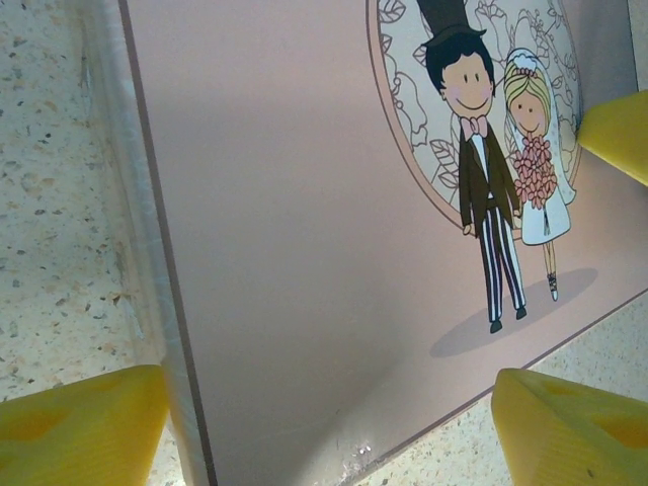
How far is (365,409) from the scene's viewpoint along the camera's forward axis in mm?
91

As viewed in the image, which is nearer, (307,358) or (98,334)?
(307,358)

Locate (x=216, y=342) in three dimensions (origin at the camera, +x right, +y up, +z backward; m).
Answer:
(-0.020, -0.018, -0.072)

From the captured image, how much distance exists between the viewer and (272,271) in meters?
0.079

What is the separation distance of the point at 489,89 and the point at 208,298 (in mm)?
108

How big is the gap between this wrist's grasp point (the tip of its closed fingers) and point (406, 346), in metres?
0.022

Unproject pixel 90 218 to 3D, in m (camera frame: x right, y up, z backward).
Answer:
(-0.082, 0.009, -0.138)

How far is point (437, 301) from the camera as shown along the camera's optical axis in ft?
0.351

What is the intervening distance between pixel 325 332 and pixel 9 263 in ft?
0.357

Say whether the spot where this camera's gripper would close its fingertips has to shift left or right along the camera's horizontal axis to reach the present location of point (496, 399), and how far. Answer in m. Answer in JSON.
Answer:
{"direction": "right", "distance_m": 0.040}

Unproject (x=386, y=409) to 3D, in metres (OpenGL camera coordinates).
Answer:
(0.015, -0.040, -0.095)

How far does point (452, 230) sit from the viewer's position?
0.365ft

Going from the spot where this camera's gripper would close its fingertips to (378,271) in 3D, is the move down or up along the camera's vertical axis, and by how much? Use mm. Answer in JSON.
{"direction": "up", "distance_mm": 27}

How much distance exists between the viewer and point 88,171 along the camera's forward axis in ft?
0.453

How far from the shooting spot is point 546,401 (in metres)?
0.073

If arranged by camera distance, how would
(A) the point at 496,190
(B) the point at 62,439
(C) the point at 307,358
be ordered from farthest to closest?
1. (A) the point at 496,190
2. (C) the point at 307,358
3. (B) the point at 62,439

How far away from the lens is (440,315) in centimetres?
10.8

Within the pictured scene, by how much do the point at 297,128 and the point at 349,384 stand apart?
2.27 inches

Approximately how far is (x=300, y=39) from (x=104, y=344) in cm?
12.0

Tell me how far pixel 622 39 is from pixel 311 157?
0.195 metres

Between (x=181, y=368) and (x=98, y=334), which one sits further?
(x=98, y=334)

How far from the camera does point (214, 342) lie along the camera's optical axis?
72mm

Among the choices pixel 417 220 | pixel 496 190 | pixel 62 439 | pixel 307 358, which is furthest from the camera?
pixel 496 190

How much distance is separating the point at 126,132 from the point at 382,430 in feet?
0.277

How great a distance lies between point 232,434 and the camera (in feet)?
0.240

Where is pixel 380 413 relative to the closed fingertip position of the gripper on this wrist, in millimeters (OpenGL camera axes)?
(12, -7, -1)
